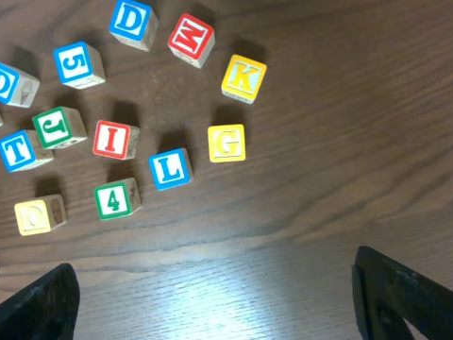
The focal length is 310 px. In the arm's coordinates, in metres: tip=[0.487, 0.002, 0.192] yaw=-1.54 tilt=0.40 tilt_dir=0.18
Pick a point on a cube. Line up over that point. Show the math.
Cube: pixel (10, 85)
Spot straight below the gripper: (220, 198)
Error right in the image ~ -0.185 m
Error up in the image ~ 0.103 m
Image right, in the arm's axes = (cos(yaw), sin(yaw)) = (cos(-1.54), sin(-1.54)) = (0.031, -1.000)
Image up, in the arm's axes = (-sin(yaw), cos(yaw)) = (1.000, 0.031)
Move = error right * image right + error up * image up = -0.185 * (0.031, -1.000) + 0.103 * (1.000, 0.031) = (0.097, 0.188) m
Target = tip + move = (0.487, 0.002) + (0.097, 0.188) = (0.584, 0.190) m
Length of the move = sqrt(0.097**2 + 0.188**2) = 0.212 m
Lined up before moving (within 0.02 m)? 0.212 >= 0.02, so no
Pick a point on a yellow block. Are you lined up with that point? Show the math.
Yellow block: pixel (226, 135)
Spot straight below the gripper: (220, 198)
Error right in the image ~ 0.005 m
Error up in the image ~ 0.058 m
Image right, in the arm's axes = (cos(yaw), sin(yaw)) = (cos(-1.54), sin(-1.54)) = (0.031, -1.000)
Image up, in the arm's axes = (-sin(yaw), cos(yaw)) = (1.000, 0.031)
Move = error right * image right + error up * image up = 0.005 * (0.031, -1.000) + 0.058 * (1.000, 0.031) = (0.058, -0.003) m
Target = tip + move = (0.487, 0.002) + (0.058, -0.003) = (0.545, -0.001) m
Length of the move = sqrt(0.058**2 + (-0.003)**2) = 0.058 m
Lined up (within 0.02 m)? 0.058 >= 0.02, so no
